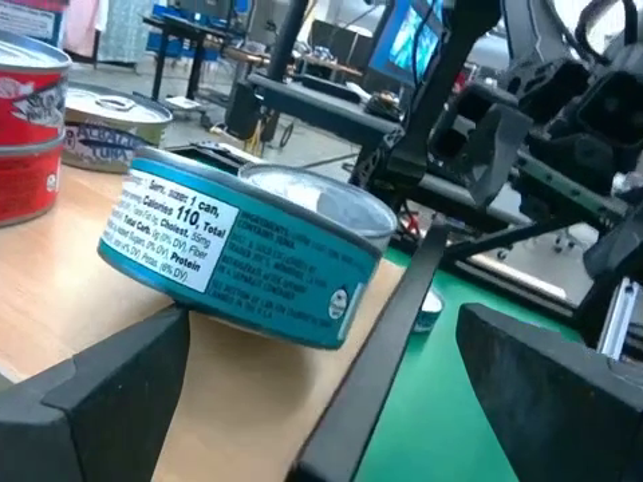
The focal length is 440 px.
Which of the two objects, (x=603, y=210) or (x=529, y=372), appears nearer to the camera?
(x=529, y=372)

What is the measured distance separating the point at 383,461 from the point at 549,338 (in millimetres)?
271

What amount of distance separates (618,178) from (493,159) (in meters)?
0.115

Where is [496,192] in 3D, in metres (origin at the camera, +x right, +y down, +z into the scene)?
(0.100, -0.028, 0.260)

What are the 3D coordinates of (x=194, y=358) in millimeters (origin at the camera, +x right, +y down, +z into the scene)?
(-42, 38, 139)

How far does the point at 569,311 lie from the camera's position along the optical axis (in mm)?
701

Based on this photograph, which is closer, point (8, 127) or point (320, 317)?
point (320, 317)

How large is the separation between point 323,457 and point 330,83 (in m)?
1.291

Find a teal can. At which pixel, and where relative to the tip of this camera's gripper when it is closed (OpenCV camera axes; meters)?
(257, 248), offset (-0.017, -0.018, 0.000)

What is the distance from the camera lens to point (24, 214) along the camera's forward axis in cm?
17.0

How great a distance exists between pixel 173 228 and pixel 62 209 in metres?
0.120

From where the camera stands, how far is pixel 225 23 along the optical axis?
4327mm

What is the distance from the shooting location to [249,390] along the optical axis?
0.440 ft

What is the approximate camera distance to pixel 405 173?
2.294 feet

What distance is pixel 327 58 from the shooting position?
4623mm

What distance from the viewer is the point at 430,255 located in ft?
0.644

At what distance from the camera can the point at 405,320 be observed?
0.136m

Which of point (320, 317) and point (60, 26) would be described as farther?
point (60, 26)
